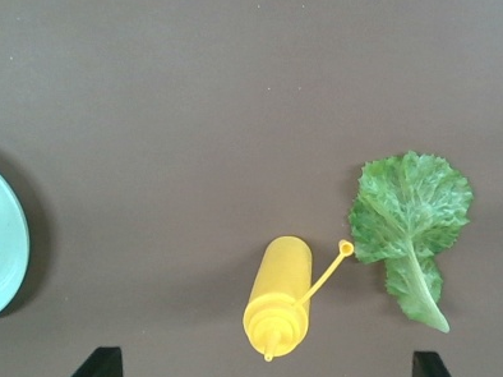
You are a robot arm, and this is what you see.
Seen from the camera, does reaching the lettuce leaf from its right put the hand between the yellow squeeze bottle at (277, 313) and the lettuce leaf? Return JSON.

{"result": "no"}

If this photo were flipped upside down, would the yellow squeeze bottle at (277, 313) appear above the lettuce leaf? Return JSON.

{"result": "yes"}

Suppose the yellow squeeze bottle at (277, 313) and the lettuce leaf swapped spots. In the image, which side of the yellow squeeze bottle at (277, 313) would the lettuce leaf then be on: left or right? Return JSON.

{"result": "left"}

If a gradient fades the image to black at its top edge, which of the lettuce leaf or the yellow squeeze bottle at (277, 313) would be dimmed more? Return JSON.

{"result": "the lettuce leaf"}

